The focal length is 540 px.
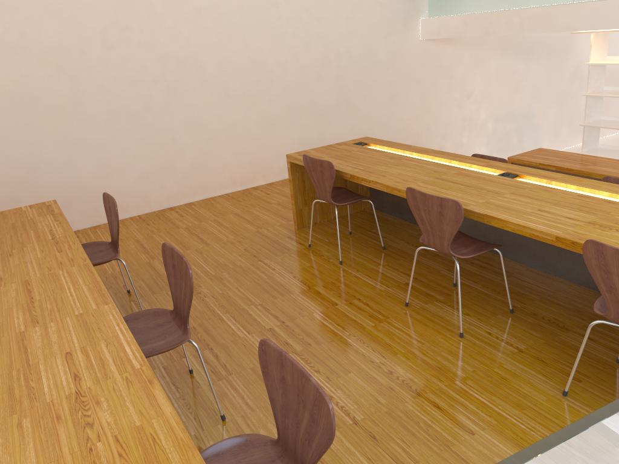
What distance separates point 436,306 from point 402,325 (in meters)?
0.27

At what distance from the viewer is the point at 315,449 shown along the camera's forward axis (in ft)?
4.28

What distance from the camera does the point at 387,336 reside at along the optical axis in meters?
2.70

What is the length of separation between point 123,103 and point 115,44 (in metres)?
0.49

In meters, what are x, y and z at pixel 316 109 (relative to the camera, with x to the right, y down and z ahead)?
(0.07, -1.32, 5.73)

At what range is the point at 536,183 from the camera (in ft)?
9.25

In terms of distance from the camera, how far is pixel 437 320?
2792mm

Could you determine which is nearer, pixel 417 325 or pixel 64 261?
pixel 64 261

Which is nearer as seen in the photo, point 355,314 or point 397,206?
point 355,314

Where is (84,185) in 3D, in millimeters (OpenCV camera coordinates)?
(-1986, -414, 4740)

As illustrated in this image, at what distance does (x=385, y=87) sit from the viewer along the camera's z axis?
6119 mm

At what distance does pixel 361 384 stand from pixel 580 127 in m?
7.34

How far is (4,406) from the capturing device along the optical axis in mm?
1457

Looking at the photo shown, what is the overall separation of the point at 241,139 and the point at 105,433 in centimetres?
432

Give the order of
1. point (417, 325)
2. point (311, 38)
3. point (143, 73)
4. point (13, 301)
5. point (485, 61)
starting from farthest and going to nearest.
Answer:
1. point (485, 61)
2. point (311, 38)
3. point (143, 73)
4. point (417, 325)
5. point (13, 301)

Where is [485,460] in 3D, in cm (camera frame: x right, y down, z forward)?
(62, 81, 190)

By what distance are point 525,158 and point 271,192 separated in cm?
262

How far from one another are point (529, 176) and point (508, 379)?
120 centimetres

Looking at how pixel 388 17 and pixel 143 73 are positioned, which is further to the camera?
pixel 388 17

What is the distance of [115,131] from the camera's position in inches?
187

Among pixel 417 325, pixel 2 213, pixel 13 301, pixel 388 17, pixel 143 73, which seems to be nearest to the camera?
pixel 13 301

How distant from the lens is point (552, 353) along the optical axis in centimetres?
243

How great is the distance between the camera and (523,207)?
98.7 inches
